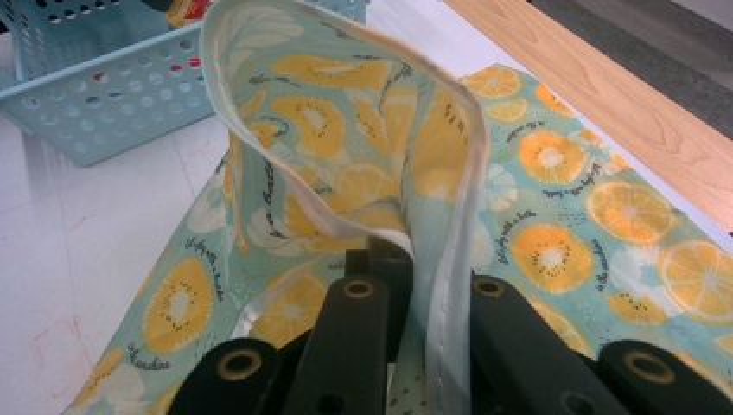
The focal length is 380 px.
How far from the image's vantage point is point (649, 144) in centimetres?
31.0

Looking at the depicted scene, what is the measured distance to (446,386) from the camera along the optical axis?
6.7 centimetres

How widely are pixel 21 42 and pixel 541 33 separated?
0.486m

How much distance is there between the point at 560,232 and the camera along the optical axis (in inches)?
9.80

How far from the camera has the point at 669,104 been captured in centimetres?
33.1

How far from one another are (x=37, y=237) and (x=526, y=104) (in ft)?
1.261

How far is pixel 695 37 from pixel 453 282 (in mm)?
1780

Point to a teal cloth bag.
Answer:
[363, 95]

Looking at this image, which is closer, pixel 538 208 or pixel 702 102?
pixel 538 208

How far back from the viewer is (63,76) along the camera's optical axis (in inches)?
9.31

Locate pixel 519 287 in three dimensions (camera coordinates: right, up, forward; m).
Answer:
(0.095, -0.050, 0.232)

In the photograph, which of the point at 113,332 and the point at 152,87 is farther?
the point at 152,87

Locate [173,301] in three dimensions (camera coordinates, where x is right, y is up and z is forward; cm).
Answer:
(-12.2, -6.0, 23.8)

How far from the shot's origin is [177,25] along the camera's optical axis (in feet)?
1.165

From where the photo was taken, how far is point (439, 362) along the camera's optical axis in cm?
6.8

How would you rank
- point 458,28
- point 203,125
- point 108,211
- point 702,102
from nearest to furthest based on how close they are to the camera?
point 108,211 < point 203,125 < point 458,28 < point 702,102

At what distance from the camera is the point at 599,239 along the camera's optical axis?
24.4 centimetres

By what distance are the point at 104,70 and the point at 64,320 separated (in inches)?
6.49
